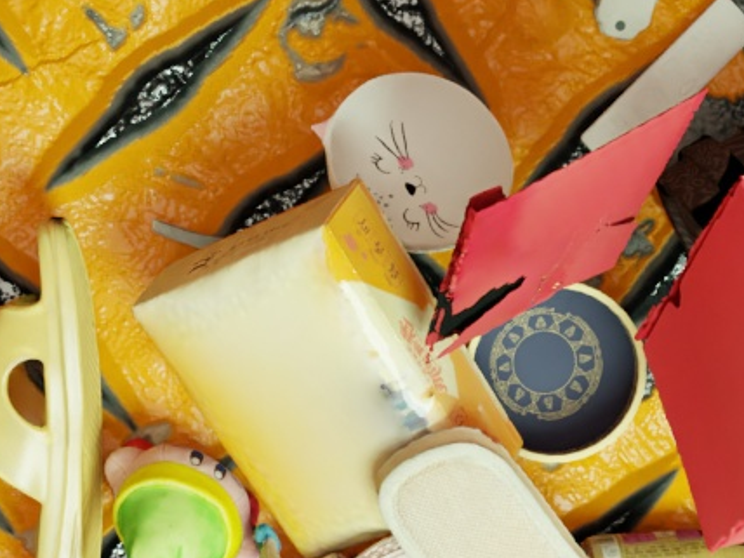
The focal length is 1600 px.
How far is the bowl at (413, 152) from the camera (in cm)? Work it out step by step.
Edges: (319, 124), (449, 251)
Real span: about 11.0 cm
Apparent span = sqrt((449 - 319)^2 + (251 - 124)^2) = 182 px
Depth = focal length * real span / apparent span = 1600 * 11.0 / 182 = 96.7 cm
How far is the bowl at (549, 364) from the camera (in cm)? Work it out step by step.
Edges: (533, 306), (608, 446)
Real span: about 9.9 cm
Apparent span = sqrt((608 - 533)^2 + (446 - 306)^2) = 159 px
Depth = focal length * real span / apparent span = 1600 * 9.9 / 159 = 99.6 cm
